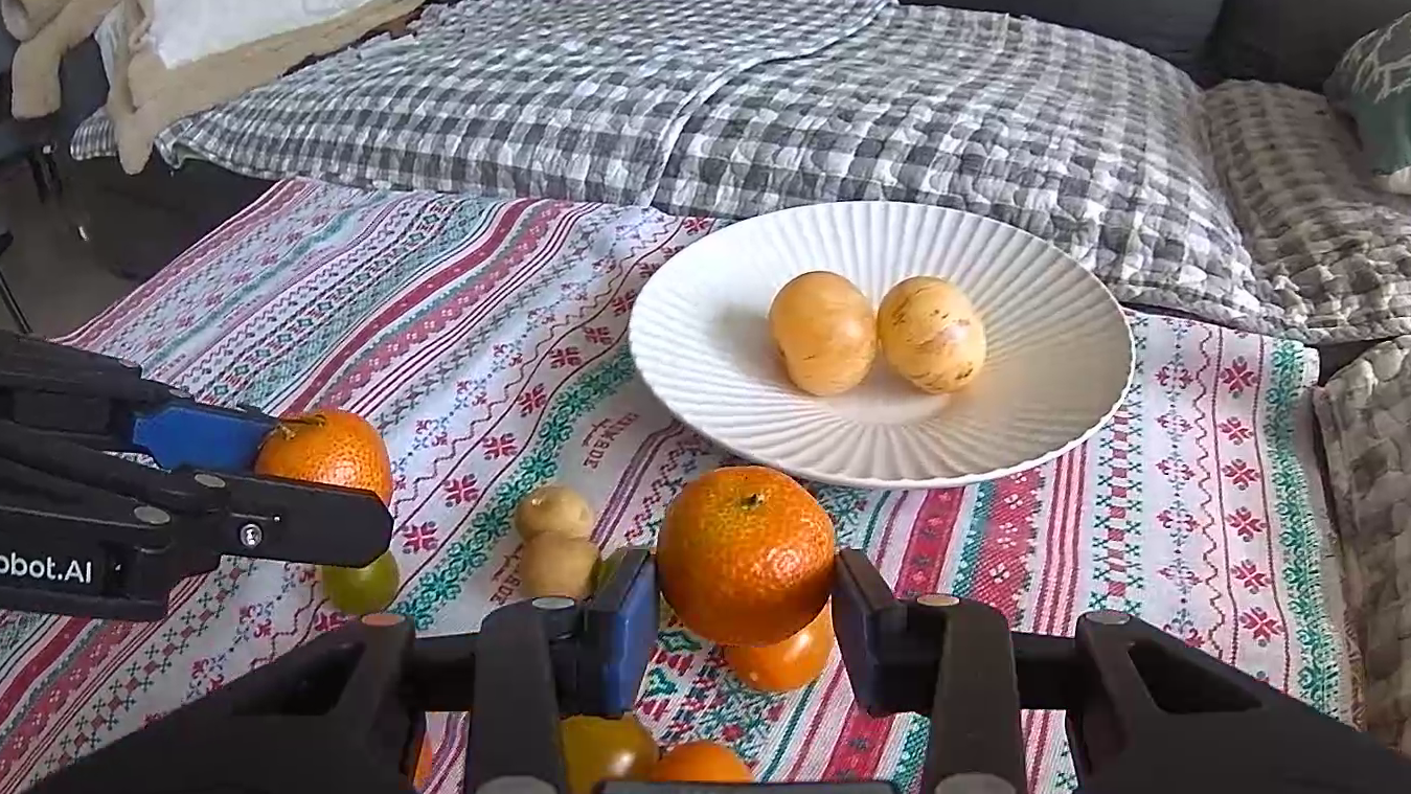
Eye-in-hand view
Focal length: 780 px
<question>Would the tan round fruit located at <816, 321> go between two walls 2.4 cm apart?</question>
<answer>no</answer>
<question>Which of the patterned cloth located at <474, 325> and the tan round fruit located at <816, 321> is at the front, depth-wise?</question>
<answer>the tan round fruit</answer>
